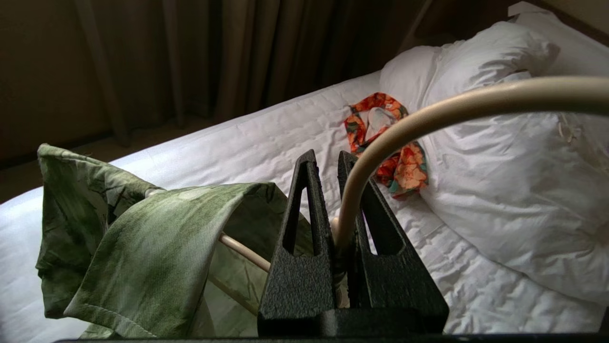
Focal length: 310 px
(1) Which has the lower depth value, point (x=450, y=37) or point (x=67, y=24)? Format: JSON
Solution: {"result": "point (x=67, y=24)"}
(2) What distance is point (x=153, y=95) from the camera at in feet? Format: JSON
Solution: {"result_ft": 5.6}
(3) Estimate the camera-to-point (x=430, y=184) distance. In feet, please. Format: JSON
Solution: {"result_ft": 3.2}
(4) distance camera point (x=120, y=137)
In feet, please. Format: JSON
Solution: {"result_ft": 5.1}
